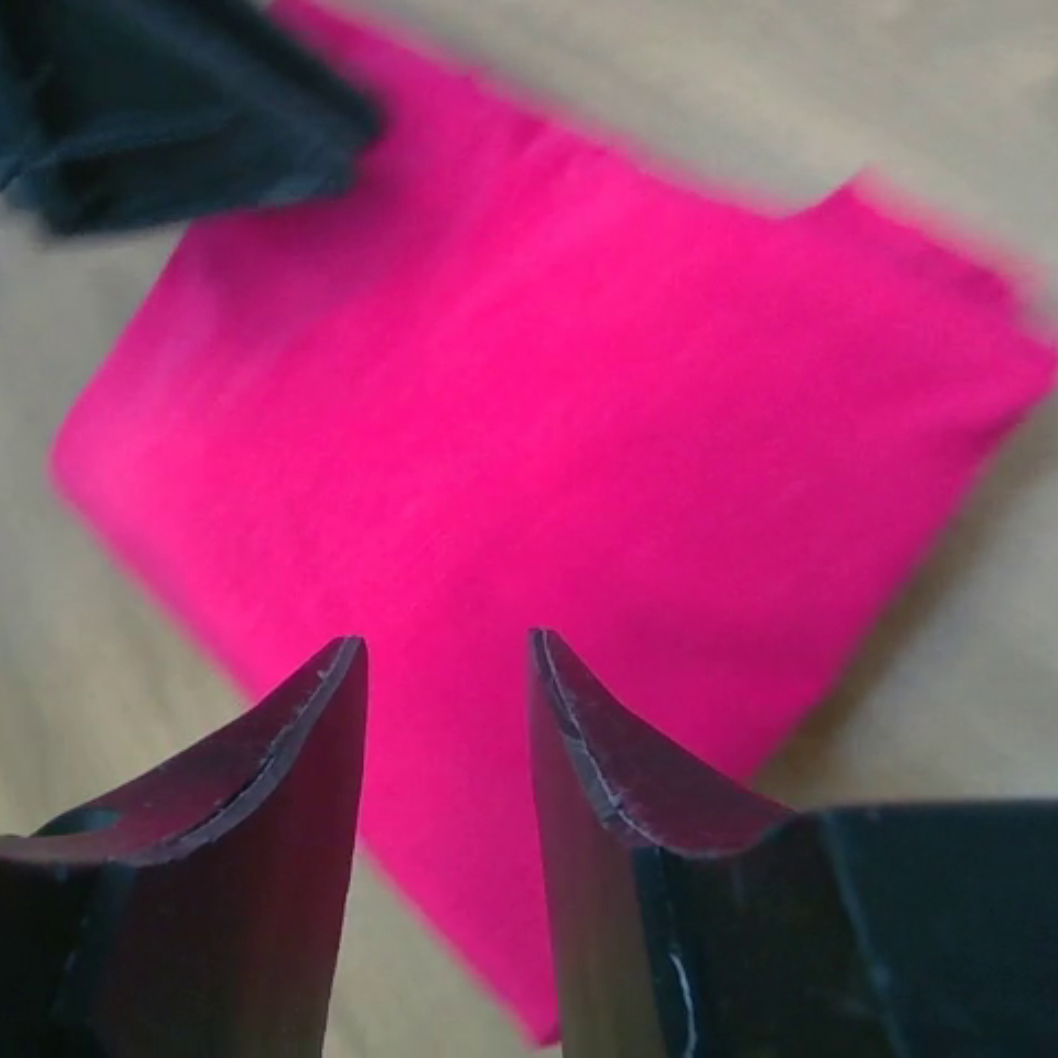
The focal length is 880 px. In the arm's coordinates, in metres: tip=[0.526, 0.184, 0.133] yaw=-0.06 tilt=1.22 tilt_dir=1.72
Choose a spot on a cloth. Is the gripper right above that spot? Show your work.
Cloth: at (466, 402)
Where the gripper would land: (637, 699)
Gap right in the image: about -0.035 m
Gap up in the image: about 0.081 m
Image right, in the arm's axes = (cos(yaw), sin(yaw)) = (cos(-0.06), sin(-0.06)) = (0.998, -0.060)
Image up, in the arm's axes = (-sin(yaw), cos(yaw)) = (0.060, 0.998)
Move = gap right * image right + gap up * image up = -0.035 * (0.998, -0.060) + 0.081 * (0.060, 0.998) = (-0.030, 0.083) m
Goal = tip + move = (0.526, 0.184) + (-0.030, 0.083) = (0.496, 0.267) m
Distance to move = sqrt((-0.030)^2 + 0.083^2) = 0.088 m
Lined up (within 0.02 m)? 0.088 >= 0.02, so no
